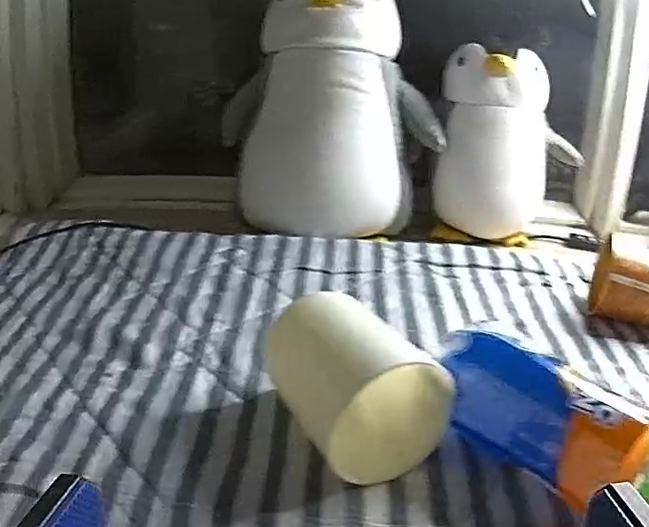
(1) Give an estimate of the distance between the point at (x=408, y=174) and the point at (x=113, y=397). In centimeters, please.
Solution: The distance from the point at (x=408, y=174) to the point at (x=113, y=397) is 37.4 cm.
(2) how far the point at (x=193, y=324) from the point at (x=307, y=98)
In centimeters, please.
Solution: The vector from the point at (x=193, y=324) to the point at (x=307, y=98) has a length of 24.1 cm.
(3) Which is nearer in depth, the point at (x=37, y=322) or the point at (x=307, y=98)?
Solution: In the comparison between the point at (x=37, y=322) and the point at (x=307, y=98), the closer to the camera is the point at (x=37, y=322).
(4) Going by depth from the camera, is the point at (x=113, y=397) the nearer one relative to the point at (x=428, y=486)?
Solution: no
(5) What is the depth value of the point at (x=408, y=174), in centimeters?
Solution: The distance between the lens and the point at (x=408, y=174) is 59.5 cm.
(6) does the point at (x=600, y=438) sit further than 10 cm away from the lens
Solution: yes
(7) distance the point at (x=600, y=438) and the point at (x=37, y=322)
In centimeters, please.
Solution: A string stretched from the point at (x=600, y=438) to the point at (x=37, y=322) would measure 40.3 cm.
